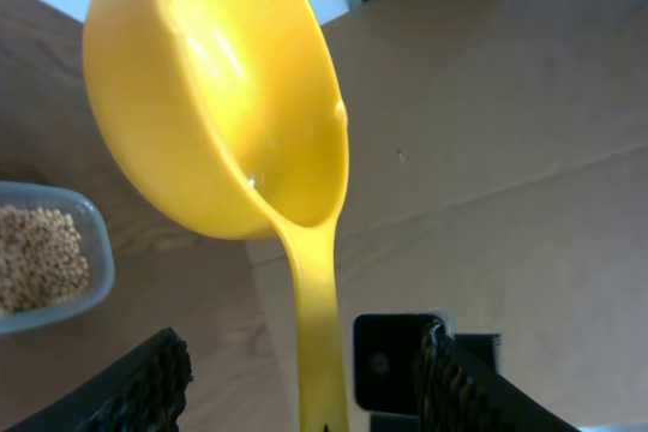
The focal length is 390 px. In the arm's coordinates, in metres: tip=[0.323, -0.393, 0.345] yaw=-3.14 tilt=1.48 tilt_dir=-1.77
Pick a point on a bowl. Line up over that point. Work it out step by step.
Bowl: at (24, 196)
Going straight down, the gripper lands: left of the image
Error right in the image: about -0.001 m
Error up in the image: about 0.220 m
Image right, in the arm's axes = (cos(yaw), sin(yaw)) = (cos(-3.14), sin(-3.14)) = (-1.000, -0.002)
Image up, in the arm's axes = (-sin(yaw), cos(yaw)) = (0.002, -1.000)
Move = error right * image right + error up * image up = -0.001 * (-1.000, -0.002) + 0.220 * (0.002, -1.000) = (0.001, -0.220) m
New position = tip + move = (0.323, -0.393) + (0.001, -0.220) = (0.324, -0.613) m
Distance to move = sqrt(0.001^2 + (-0.220)^2) = 0.220 m
Lined up before the move (within 0.02 m)? 0.220 >= 0.02, so no
